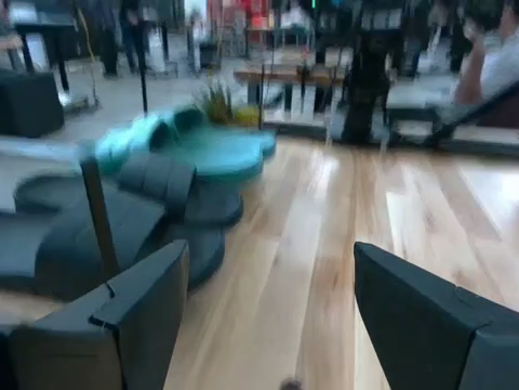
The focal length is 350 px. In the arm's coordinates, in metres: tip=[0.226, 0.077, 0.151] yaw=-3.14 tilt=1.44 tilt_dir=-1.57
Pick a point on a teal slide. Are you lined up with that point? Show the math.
Teal slide: pixel (226, 151)
Spot straight below the gripper: below the picture
Offset right in the picture: about -0.037 m
Offset up in the picture: about 0.369 m
Picture right, in the arm's axes = (cos(yaw), sin(yaw)) = (cos(-3.14), sin(-3.14)) = (-1.000, -0.002)
Picture up, in the arm's axes = (-sin(yaw), cos(yaw)) = (0.002, -1.000)
Move = offset right * picture right + offset up * picture up = -0.037 * (-1.000, -0.002) + 0.369 * (0.002, -1.000) = (0.038, -0.369) m
Goal = tip + move = (0.226, 0.077) + (0.038, -0.369) = (0.264, -0.292) m
Length of the move = sqrt(0.038^2 + (-0.369)^2) = 0.371 m
Lined up (within 0.02 m)? 0.371 >= 0.02, so no
